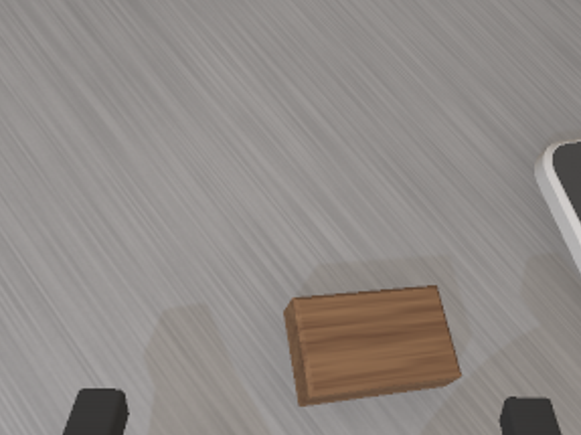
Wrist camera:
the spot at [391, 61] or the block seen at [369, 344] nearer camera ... The block seen at [369, 344]
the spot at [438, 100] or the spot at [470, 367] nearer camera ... The spot at [470, 367]
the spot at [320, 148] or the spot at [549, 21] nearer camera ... The spot at [320, 148]
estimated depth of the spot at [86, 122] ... 0.175 m
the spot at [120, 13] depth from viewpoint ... 0.193 m
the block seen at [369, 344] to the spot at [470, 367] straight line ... 0.032 m
